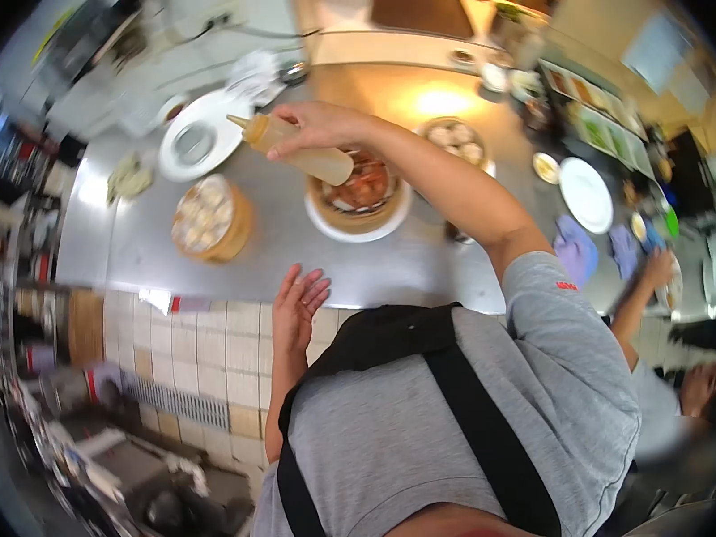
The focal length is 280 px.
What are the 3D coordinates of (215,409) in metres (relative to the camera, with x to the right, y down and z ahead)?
(-0.842, 0.818, 1.300)

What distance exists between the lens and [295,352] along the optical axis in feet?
1.303

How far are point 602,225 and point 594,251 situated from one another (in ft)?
0.280

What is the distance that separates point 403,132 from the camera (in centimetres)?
26.3

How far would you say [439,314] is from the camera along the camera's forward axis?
273 millimetres

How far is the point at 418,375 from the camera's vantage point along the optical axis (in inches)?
8.73

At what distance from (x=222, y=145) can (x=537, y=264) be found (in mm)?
654

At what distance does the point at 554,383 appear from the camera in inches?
5.68

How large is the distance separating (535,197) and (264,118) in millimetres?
566

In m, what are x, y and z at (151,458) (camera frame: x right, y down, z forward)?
(-1.058, 0.952, 0.838)

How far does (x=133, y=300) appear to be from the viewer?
1.445 meters

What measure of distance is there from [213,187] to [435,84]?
8.010 ft

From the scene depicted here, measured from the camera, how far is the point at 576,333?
0.526 feet

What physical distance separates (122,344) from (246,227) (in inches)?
73.37

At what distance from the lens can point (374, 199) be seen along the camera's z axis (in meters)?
0.425

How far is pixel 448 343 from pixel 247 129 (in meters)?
0.309

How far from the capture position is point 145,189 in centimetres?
55.4

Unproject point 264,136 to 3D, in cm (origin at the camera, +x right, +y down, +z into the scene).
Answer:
(-10.3, -14.9, 27.0)
